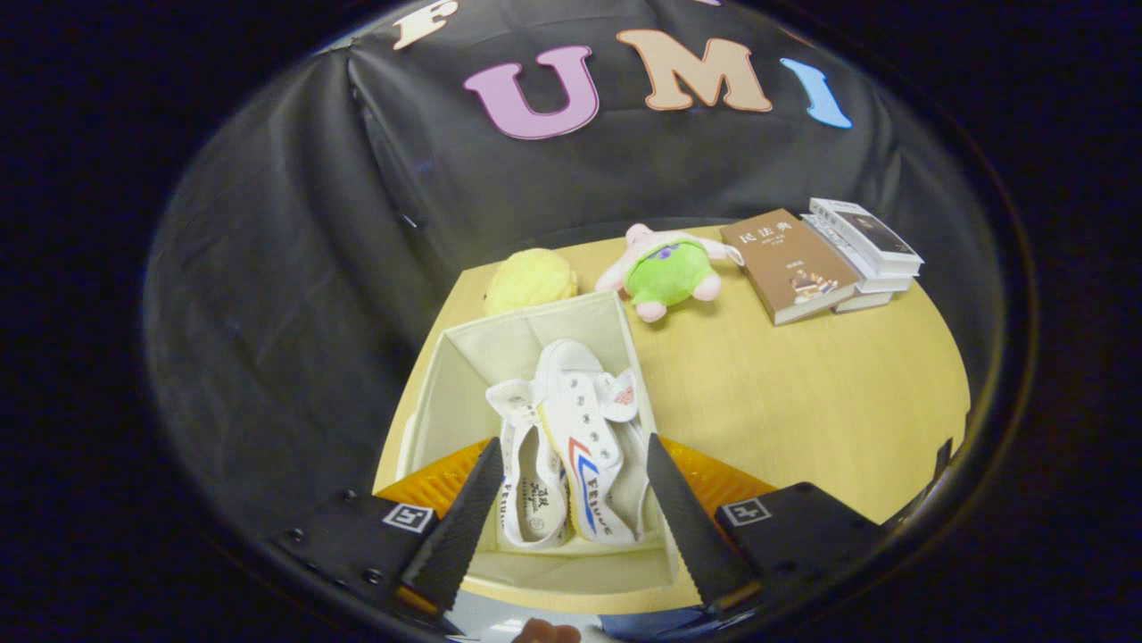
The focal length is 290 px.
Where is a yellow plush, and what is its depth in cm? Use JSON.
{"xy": [533, 279], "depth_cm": 44.7}
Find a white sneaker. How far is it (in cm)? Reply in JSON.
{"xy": [533, 494], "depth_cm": 27.9}
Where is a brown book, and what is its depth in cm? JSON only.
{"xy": [803, 278], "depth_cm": 35.7}
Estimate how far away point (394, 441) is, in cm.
39.9
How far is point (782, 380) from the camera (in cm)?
31.6
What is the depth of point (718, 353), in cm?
37.3
